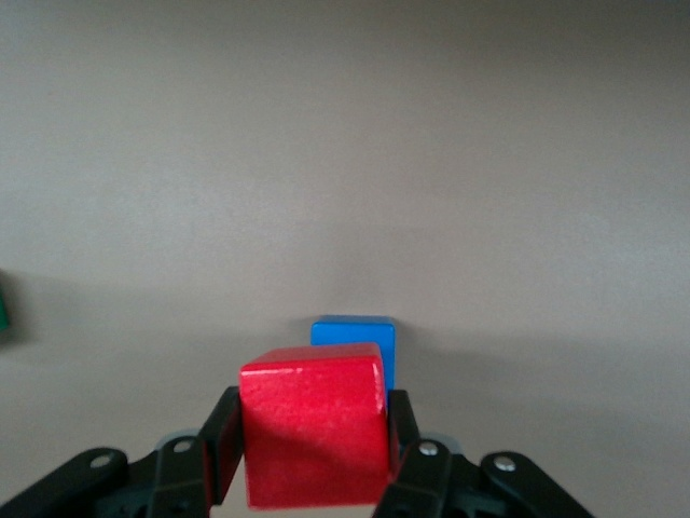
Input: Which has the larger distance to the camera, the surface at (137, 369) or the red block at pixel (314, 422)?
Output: surface at (137, 369)
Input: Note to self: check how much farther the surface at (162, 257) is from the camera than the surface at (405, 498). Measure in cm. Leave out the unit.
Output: 21.2
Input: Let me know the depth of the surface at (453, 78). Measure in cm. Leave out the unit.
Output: 29.1
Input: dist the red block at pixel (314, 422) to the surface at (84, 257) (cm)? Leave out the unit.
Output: 25.0
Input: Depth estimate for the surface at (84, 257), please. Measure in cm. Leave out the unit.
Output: 30.6
